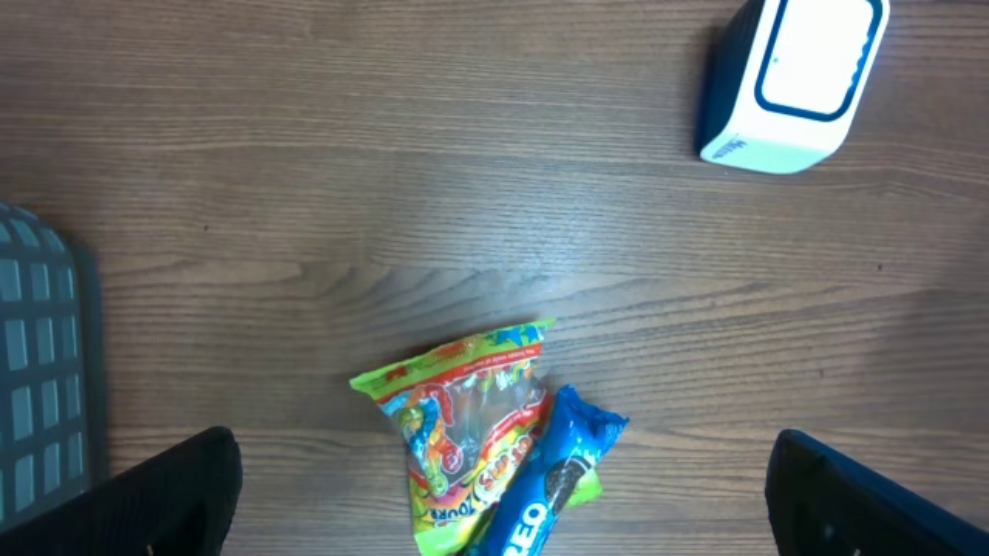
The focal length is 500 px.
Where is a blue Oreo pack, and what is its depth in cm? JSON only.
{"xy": [581, 433], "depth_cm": 33.9}
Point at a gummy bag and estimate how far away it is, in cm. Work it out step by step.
Location: (461, 396)
Endpoints: (448, 343), (501, 491)
Apparent size = √((501 − 448)² + (491 − 343)²) = 157 px
Actual size ≈ 11.0 cm
Depth = focal length × actual size / apparent size = 500 × 11.0 / 157 = 35.0 cm
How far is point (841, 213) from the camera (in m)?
0.424
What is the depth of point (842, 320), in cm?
42.1
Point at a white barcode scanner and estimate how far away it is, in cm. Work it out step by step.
Location: (798, 47)
Endpoints: (714, 60), (859, 96)
Apparent size = √((859 − 714)² + (96 − 60)²) = 149 px
Actual size ≈ 10.6 cm
Depth = focal length × actual size / apparent size = 500 × 10.6 / 149 = 35.6 cm
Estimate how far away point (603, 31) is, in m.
0.406
